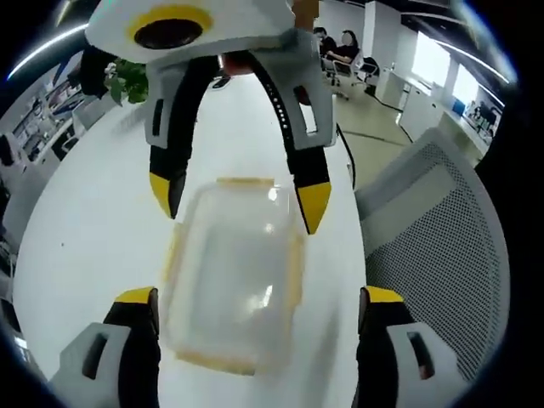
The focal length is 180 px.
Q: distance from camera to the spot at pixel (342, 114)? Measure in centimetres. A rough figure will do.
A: 202
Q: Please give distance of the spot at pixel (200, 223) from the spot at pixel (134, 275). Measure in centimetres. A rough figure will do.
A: 13
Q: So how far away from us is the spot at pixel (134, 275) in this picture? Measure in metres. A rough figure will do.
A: 0.19
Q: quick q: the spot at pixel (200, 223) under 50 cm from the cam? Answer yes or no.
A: yes
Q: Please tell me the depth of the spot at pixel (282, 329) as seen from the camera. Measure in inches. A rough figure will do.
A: 6
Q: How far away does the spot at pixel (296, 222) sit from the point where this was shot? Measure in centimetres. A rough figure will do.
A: 24
